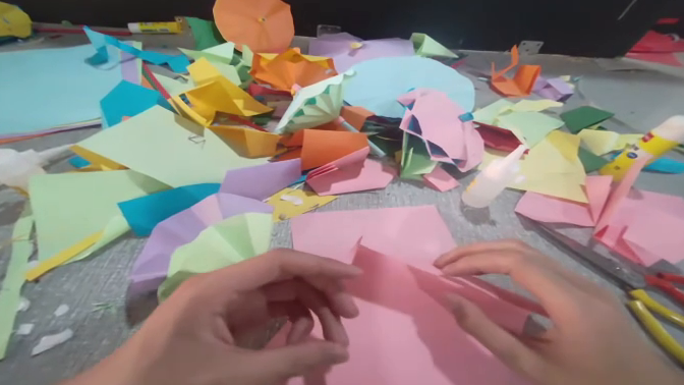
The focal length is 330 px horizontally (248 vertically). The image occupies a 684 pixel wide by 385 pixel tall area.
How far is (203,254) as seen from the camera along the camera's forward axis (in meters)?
0.229

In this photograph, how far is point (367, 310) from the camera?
0.260 metres

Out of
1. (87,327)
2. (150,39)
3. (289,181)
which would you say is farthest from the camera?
(150,39)

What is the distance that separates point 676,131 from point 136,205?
0.521 m

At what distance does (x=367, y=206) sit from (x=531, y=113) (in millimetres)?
370

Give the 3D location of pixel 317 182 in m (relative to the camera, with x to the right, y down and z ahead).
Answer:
(-0.027, -0.016, 0.350)

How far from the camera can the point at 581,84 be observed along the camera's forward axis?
0.608 metres

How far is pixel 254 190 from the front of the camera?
0.315 metres

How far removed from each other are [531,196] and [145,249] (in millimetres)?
388

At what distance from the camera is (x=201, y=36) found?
0.513 m

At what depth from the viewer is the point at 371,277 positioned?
277 mm

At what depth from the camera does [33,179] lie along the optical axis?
27.1 cm

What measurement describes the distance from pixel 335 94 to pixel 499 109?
12.12 inches

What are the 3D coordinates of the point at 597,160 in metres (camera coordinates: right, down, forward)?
(0.334, -0.058, 0.437)

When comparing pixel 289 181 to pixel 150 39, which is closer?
pixel 289 181

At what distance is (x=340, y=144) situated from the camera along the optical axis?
13.68 inches

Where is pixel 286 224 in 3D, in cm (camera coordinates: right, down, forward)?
(-5.3, 4.0, 31.2)

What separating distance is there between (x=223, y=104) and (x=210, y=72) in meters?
0.078

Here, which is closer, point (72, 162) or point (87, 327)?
point (87, 327)

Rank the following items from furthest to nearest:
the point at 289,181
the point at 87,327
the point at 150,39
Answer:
the point at 150,39 > the point at 289,181 > the point at 87,327

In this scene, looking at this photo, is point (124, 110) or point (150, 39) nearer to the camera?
point (124, 110)

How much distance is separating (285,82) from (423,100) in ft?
0.589

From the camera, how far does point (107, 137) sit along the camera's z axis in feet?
1.048
